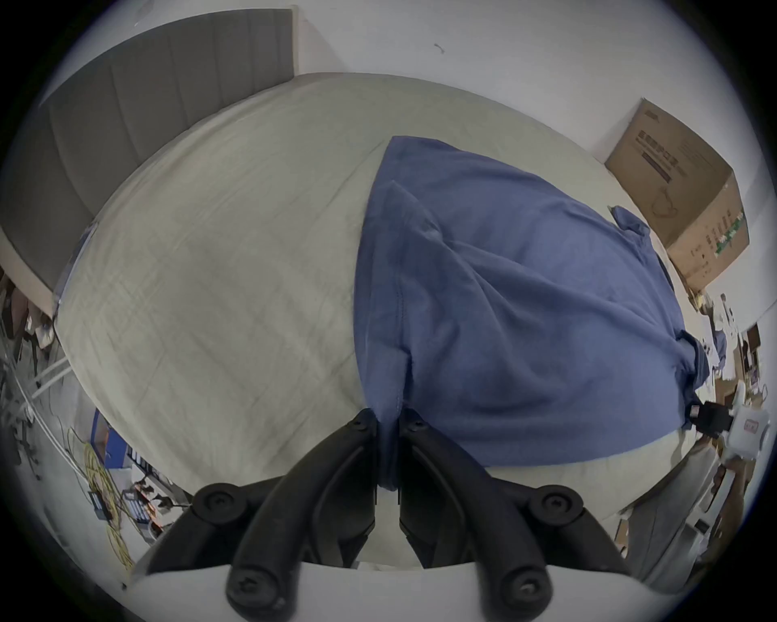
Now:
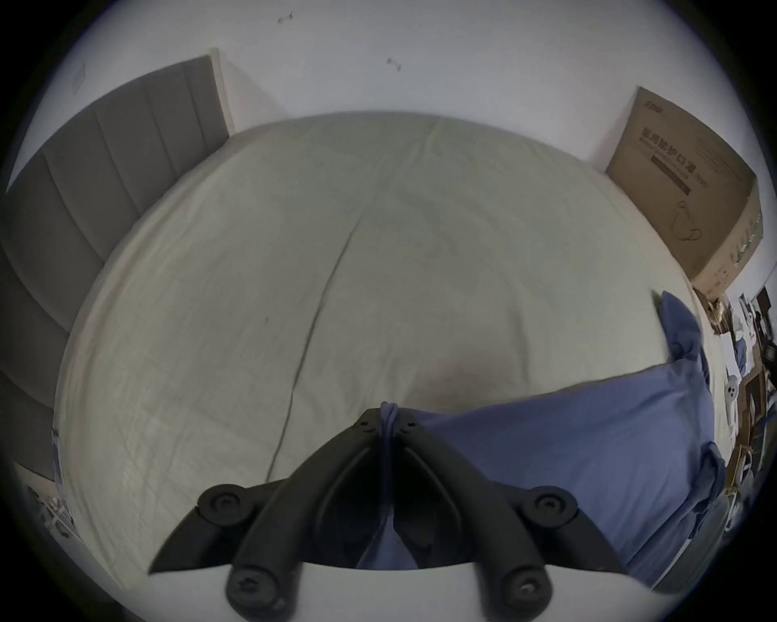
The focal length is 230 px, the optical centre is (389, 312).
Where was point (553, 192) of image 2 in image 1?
[544, 142]
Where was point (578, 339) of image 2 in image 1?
[545, 178]
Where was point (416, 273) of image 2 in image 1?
[455, 130]
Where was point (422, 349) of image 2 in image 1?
[459, 145]
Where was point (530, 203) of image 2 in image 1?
[524, 137]
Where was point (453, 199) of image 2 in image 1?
[475, 120]
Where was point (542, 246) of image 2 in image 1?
[526, 148]
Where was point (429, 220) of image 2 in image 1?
[461, 121]
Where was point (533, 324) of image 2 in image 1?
[516, 161]
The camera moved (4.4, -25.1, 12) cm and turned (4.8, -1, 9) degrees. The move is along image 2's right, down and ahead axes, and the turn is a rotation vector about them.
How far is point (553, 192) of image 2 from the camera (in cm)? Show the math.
Same point in image 1: (544, 142)
Lens distortion: too large to triangulate
Estimated depth ≈ 31.2 cm
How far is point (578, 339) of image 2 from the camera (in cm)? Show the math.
Same point in image 1: (545, 178)
Lens distortion: too large to triangulate
Estimated depth ≈ 16.4 cm
